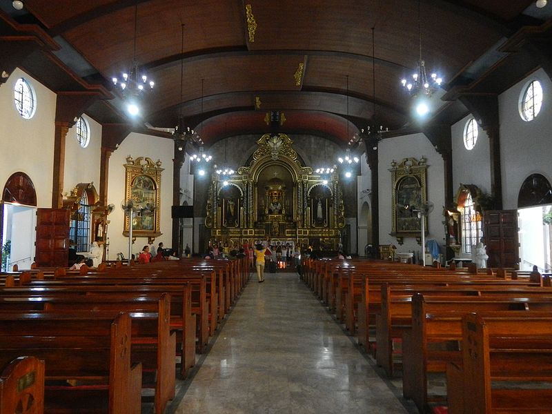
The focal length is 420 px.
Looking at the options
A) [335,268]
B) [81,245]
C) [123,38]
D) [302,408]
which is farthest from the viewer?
[81,245]

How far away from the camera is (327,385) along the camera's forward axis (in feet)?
13.2

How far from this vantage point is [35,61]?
10172mm

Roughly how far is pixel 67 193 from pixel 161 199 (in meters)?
5.85

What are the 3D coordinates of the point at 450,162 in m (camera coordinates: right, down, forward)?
(6.90, -1.76, 16.45)

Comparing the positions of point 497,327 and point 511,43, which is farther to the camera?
point 511,43

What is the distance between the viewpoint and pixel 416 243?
1794 cm

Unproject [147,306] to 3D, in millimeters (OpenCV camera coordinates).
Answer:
(-1201, 924, 3877)

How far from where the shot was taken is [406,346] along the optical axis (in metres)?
3.75

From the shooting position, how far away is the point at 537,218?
13.2 m

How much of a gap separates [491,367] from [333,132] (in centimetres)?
2256

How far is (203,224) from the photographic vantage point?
977 inches

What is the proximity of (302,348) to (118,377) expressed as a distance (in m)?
3.38

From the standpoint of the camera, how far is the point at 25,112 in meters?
10.9

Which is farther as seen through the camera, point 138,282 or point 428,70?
point 428,70

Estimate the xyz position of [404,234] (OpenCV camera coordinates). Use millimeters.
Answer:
(5593, 1185, 18047)

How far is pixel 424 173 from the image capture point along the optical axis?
58.3 feet

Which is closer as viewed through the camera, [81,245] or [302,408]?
[302,408]

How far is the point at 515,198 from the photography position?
38.5 feet

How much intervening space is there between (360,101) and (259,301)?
11.6m

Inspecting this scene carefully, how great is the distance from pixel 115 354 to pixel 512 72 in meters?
12.1

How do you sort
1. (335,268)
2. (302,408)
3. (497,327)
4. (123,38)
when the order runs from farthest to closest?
1. (123,38)
2. (335,268)
3. (302,408)
4. (497,327)

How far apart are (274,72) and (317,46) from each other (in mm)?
2832
